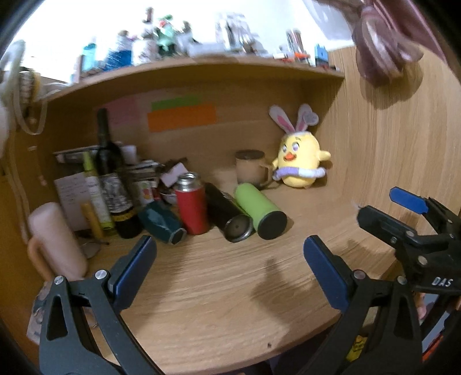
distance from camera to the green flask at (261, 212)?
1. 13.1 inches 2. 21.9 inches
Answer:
1.
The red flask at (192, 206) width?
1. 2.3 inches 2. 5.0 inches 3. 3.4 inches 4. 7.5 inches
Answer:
1.
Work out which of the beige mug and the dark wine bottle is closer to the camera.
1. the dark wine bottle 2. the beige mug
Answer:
1.
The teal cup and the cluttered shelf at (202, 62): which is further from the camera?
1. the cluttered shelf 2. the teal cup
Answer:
2.
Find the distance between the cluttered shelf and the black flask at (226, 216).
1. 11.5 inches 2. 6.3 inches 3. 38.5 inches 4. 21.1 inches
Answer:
1.
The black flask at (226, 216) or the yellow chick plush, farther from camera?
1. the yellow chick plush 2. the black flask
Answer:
1.
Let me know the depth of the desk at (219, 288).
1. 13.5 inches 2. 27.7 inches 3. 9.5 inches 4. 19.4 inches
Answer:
3.
